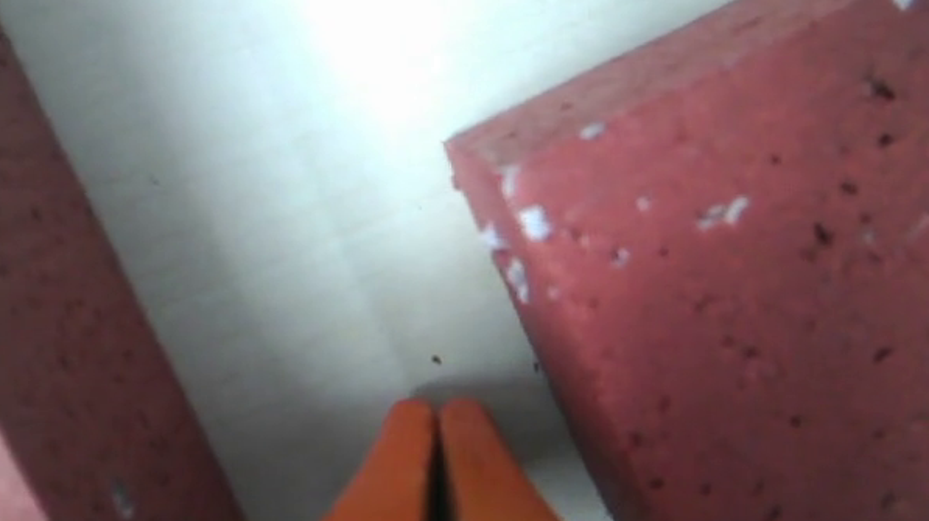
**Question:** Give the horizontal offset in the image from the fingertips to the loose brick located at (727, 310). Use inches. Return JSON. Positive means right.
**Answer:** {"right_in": 1.2}

